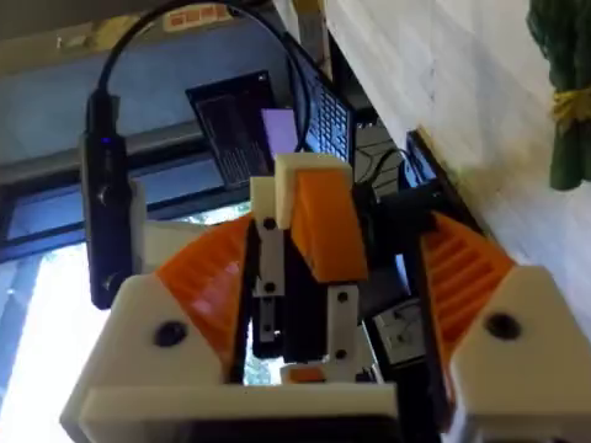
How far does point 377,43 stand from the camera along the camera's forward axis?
1.858 ft

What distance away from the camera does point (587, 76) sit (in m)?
0.221

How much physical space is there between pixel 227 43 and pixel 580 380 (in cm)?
355.0

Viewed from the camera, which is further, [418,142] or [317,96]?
[317,96]

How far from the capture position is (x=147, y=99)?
3.538 m

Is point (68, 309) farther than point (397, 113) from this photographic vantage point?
Yes

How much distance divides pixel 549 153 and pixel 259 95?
2.010 meters

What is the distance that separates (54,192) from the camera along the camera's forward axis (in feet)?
13.312

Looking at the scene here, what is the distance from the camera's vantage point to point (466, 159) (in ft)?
1.299

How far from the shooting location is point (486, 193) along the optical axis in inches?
14.73

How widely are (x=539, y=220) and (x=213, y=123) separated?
1.976m

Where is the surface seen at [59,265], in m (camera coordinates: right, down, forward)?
(-1.817, 0.337, 3.605)

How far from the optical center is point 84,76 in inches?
144.43

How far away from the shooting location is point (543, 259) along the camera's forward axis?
1.026 feet

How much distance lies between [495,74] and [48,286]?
3828mm

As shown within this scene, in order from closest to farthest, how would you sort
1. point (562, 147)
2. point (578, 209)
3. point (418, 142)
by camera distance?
point (562, 147) < point (578, 209) < point (418, 142)

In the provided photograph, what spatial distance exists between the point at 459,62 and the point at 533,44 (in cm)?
10.1

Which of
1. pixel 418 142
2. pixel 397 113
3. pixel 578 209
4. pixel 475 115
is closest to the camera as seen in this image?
pixel 578 209

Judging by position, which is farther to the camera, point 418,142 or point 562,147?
point 418,142

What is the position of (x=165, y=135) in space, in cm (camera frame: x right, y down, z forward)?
(-102.2, -67.8, 362.1)

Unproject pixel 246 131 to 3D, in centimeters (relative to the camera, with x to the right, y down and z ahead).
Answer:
(-23.1, -43.5, 217.2)

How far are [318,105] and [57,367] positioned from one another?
2964 millimetres

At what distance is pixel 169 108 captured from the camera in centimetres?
361.0
